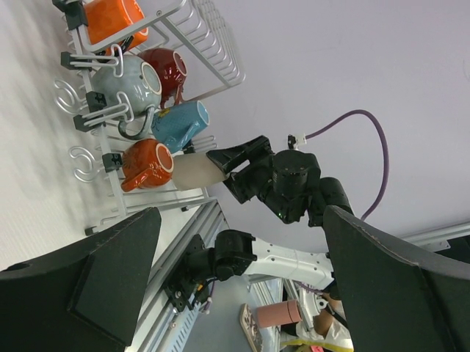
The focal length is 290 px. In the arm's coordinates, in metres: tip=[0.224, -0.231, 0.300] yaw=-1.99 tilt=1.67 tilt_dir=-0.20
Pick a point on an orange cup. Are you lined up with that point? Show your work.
Orange cup: pixel (147, 169)
Spot straight below the gripper: left of the image
Error right in the image: about 0.065 m
Error up in the image: about 0.247 m
Image right, in the arm's axes = (cos(yaw), sin(yaw)) = (cos(-1.99), sin(-1.99)) = (-0.407, -0.913)
Image up, in the arm's axes = (-sin(yaw), cos(yaw)) = (0.913, -0.407)
Move = error right * image right + error up * image up = 0.065 * (-0.407, -0.913) + 0.247 * (0.913, -0.407) = (0.199, -0.160) m
New position = tip + move = (0.224, -0.231) + (0.199, -0.160) = (0.423, -0.391) m
Distance to move = sqrt(0.199^2 + (-0.160)^2) = 0.255 m
Lined up (within 0.02 m)? 0.255 >= 0.02, so no
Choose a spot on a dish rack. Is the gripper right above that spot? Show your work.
Dish rack: pixel (209, 39)
Spot straight below the gripper: left of the image
Error right in the image: about -0.032 m, ignoring height (the point only appears right of the landing spot because of the viewpoint)
Error up in the image: about 0.413 m
Image right, in the arm's axes = (cos(yaw), sin(yaw)) = (cos(-1.99), sin(-1.99)) = (-0.407, -0.913)
Image up, in the arm's axes = (-sin(yaw), cos(yaw)) = (0.913, -0.407)
Move = error right * image right + error up * image up = -0.032 * (-0.407, -0.913) + 0.413 * (0.913, -0.407) = (0.390, -0.139) m
New position = tip + move = (0.224, -0.231) + (0.390, -0.139) = (0.614, -0.370) m
Distance to move = sqrt(0.390^2 + (-0.139)^2) = 0.414 m
Lined up (within 0.02 m)? 0.414 >= 0.02, so no
